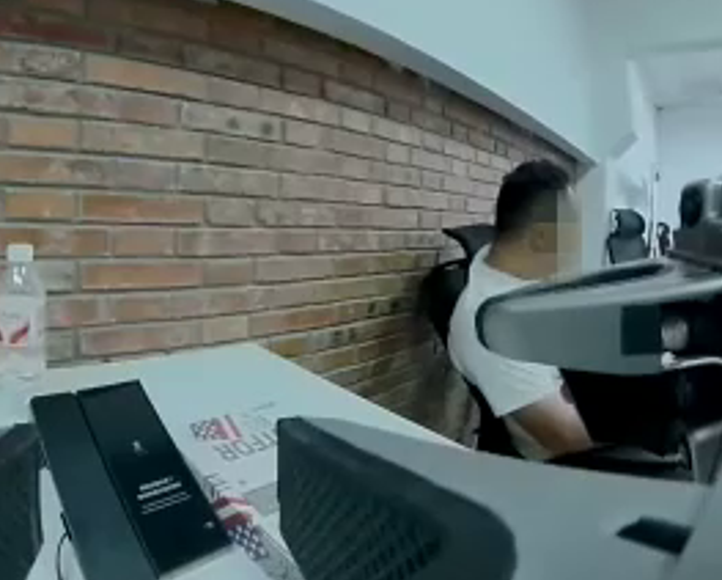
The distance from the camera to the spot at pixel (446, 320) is 46.0 inches.
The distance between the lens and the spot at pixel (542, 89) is 65.6 inches.
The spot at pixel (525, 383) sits 37.0 inches from the camera.
